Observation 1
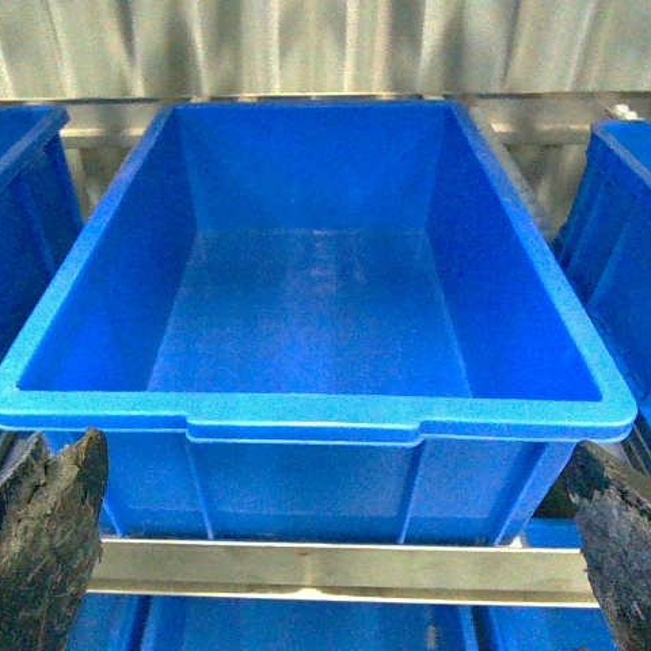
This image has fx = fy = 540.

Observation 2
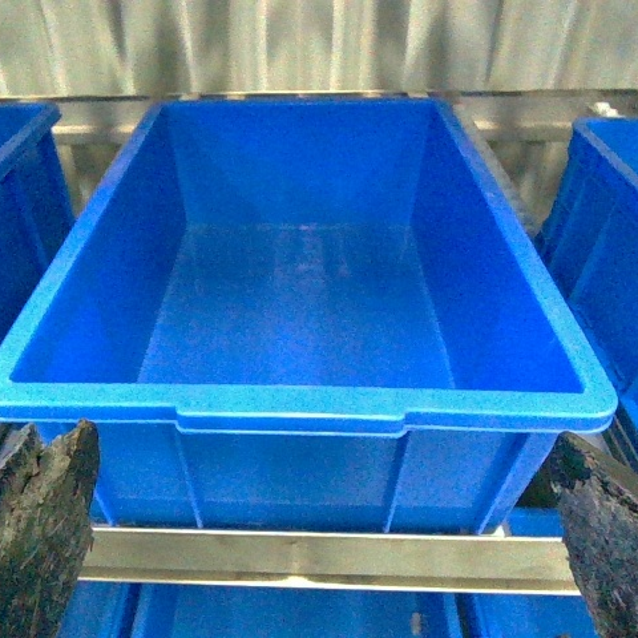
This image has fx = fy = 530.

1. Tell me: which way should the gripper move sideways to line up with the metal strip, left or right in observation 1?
left
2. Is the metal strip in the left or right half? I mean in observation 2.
right
